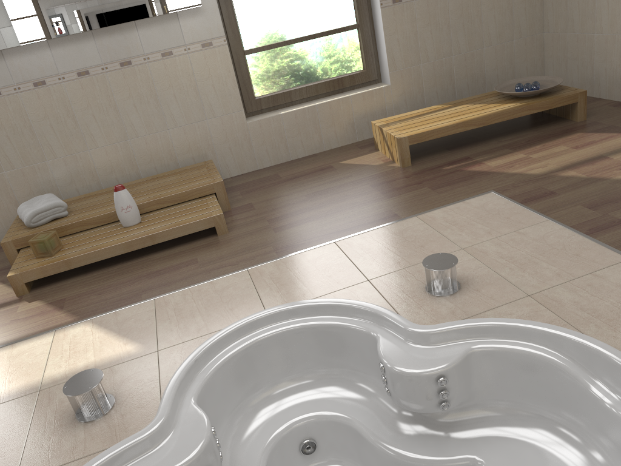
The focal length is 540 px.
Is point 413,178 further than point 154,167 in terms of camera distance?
No

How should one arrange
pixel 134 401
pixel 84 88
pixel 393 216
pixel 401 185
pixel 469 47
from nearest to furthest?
pixel 134 401, pixel 393 216, pixel 401 185, pixel 84 88, pixel 469 47

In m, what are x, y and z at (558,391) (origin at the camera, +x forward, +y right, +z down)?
(1.95, 0.90, 0.57)

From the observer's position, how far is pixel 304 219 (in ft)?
10.9

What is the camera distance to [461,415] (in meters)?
2.13

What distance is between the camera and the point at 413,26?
14.5ft

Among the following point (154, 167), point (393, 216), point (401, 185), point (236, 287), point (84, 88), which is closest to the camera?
point (236, 287)

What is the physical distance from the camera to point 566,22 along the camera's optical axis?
4.50m

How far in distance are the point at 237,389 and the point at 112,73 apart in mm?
2651

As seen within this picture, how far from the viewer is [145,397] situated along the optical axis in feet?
6.79

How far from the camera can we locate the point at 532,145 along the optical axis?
3.71 m

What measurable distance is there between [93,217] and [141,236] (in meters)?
0.49

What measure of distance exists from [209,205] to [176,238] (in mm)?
302

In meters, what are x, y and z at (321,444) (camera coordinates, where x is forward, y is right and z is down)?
(2.39, 0.05, 0.94)

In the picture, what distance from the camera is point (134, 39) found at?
386 centimetres

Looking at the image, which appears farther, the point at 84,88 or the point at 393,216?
the point at 84,88

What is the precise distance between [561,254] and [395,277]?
0.74m

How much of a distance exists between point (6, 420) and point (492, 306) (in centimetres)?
197

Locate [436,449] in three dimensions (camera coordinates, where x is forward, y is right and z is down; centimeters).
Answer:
(207, 49, 83)

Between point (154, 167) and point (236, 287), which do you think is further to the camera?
point (154, 167)

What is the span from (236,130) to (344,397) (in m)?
2.56

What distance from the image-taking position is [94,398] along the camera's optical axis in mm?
2005

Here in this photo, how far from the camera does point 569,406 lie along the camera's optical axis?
1942mm
